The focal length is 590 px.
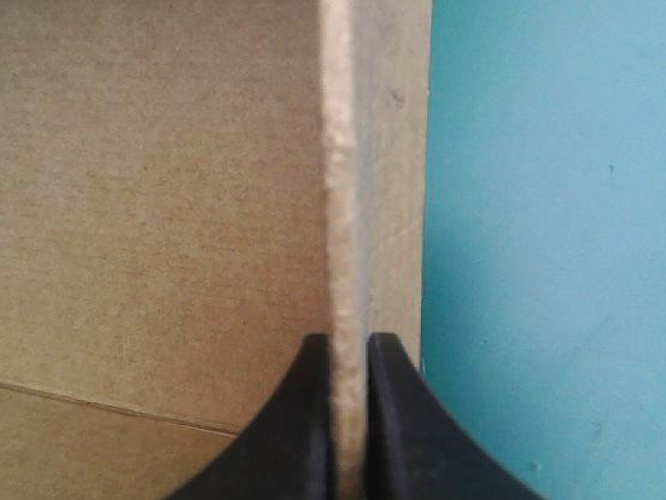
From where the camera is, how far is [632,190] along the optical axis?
0.341 metres

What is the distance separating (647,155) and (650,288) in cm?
7.8

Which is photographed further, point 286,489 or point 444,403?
point 444,403

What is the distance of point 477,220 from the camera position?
14.19 inches

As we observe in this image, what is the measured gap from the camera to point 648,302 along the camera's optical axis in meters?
0.326

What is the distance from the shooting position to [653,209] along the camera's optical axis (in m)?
0.335

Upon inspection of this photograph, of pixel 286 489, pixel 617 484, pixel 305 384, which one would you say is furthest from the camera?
pixel 617 484

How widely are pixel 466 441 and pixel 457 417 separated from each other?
270 mm

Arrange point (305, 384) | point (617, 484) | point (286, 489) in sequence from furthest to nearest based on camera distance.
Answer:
point (617, 484) → point (305, 384) → point (286, 489)

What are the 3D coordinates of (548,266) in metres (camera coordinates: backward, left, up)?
(-0.343, -0.124, -0.009)

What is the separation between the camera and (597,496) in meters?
0.312

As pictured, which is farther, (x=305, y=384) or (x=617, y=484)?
(x=617, y=484)

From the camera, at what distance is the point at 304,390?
95mm

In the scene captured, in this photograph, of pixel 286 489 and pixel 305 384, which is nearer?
pixel 286 489

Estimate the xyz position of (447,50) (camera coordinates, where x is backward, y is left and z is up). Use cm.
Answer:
(-39.1, -7.6, 13.3)

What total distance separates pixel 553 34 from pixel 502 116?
2.50 inches

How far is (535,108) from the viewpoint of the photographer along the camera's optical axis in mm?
367

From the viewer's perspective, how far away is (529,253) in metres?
0.348

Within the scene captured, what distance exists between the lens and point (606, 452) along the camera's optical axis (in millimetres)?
315

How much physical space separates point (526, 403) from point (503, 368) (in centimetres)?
2.1

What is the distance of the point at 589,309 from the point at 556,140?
0.103 meters

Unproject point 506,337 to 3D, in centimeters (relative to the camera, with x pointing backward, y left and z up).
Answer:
(-34.0, -9.8, -5.0)

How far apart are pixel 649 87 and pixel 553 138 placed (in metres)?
0.063
